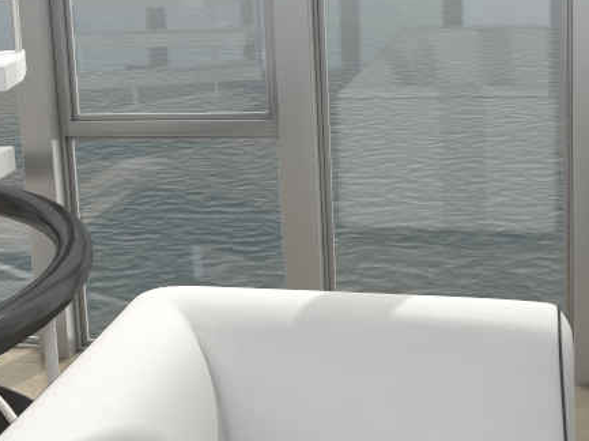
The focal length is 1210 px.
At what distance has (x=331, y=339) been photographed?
8.28 feet

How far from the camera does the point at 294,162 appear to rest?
3.94m

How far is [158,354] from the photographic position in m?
2.38

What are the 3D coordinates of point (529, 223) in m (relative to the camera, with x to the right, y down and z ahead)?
(0.75, 0.01, 3.96)

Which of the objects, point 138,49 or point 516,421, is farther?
point 138,49

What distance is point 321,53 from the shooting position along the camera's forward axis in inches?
155

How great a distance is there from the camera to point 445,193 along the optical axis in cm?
399

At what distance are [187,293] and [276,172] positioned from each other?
57.1 inches

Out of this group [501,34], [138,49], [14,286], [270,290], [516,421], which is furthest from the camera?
[14,286]

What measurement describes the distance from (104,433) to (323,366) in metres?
0.60

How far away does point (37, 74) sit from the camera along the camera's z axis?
4.03 meters

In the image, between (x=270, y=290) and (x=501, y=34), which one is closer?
(x=270, y=290)

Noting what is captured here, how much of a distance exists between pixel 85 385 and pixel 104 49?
2.11 meters

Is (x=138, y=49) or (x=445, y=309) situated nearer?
(x=445, y=309)

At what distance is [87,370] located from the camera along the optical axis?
225 cm

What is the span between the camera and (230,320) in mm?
2578

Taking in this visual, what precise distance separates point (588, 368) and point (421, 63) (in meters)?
1.09

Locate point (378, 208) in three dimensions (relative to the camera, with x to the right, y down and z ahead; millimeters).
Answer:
(277, -41, 4045)

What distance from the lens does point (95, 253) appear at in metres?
4.29

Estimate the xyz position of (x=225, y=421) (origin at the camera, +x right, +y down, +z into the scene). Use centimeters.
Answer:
(-15, 42, 256)

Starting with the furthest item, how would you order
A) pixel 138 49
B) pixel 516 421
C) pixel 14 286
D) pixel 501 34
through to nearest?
1. pixel 14 286
2. pixel 138 49
3. pixel 501 34
4. pixel 516 421

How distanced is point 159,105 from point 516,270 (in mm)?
1301

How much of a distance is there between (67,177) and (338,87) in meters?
1.01
